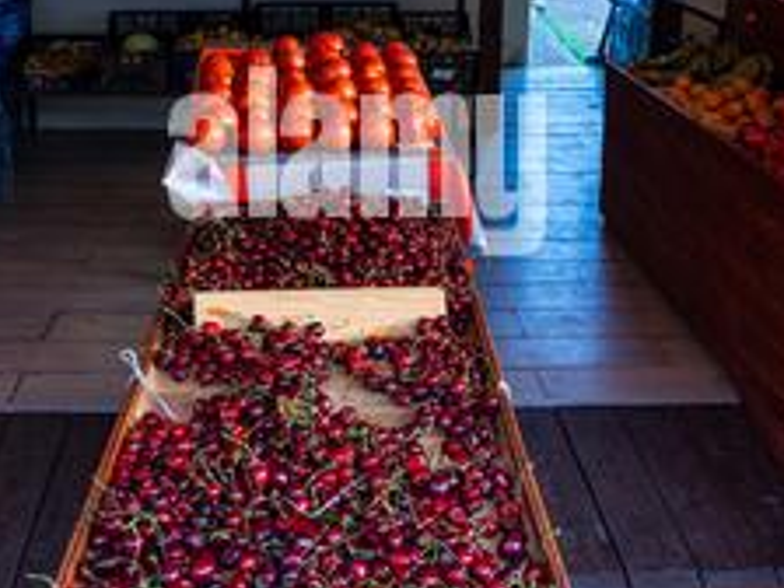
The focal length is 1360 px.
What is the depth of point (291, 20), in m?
6.809
